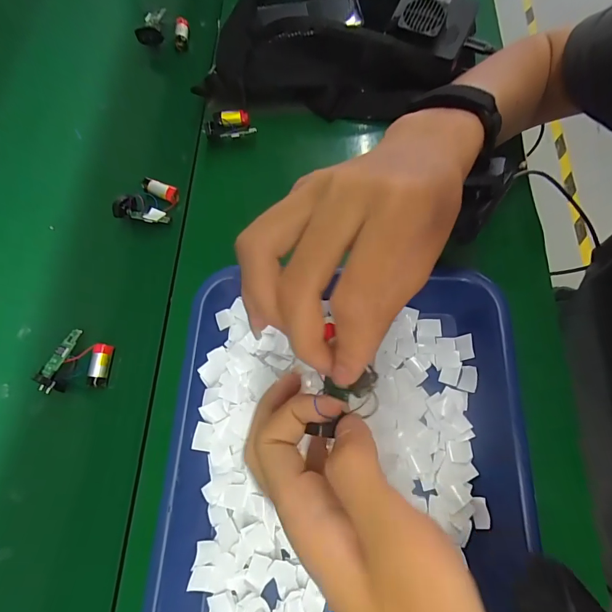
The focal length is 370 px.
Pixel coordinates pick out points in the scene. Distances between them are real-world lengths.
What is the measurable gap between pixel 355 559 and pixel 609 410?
11.25 inches

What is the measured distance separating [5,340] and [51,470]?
126 millimetres

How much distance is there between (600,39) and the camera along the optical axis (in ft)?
0.817

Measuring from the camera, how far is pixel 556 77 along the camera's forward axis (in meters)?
0.288

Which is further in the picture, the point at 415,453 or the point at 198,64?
the point at 198,64

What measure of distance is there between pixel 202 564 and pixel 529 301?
352 millimetres

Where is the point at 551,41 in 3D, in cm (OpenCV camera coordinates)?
(19.3, -20.8, 29.0)

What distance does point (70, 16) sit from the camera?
42.4cm

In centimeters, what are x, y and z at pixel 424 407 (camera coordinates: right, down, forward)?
(9.4, 8.1, 29.3)

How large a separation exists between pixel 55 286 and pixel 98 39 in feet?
1.011

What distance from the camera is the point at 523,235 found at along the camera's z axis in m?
0.359

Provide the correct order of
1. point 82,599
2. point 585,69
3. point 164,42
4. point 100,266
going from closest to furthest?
point 585,69 → point 82,599 → point 100,266 → point 164,42

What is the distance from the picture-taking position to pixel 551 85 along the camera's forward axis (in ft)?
0.966

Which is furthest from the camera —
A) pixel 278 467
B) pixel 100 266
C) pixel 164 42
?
pixel 164 42

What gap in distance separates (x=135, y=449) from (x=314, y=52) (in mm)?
433

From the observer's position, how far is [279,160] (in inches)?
17.73

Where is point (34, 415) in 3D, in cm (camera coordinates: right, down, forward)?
(-24.1, 9.7, 32.8)

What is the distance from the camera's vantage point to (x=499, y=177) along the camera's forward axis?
0.760 feet

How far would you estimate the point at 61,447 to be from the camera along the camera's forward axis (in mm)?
327

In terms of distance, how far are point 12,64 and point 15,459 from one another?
444mm

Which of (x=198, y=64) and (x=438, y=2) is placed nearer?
(x=438, y=2)

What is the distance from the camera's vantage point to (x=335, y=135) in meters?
0.422

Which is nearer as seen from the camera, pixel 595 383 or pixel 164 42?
pixel 595 383
